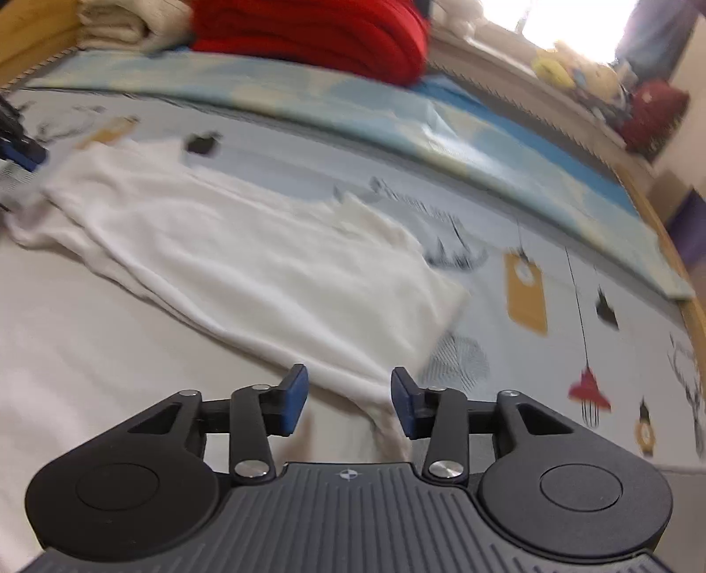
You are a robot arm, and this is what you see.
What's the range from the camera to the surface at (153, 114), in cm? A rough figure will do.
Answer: Somewhere near 40 cm.
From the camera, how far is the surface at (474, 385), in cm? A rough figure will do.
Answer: That's 26 cm.
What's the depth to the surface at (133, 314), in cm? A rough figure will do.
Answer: That's 22 cm.
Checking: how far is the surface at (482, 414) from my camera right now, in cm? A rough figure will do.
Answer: The depth is 8 cm.
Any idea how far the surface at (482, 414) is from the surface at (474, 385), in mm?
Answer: Close to 187 mm.
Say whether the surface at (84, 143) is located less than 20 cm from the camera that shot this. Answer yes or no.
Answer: no
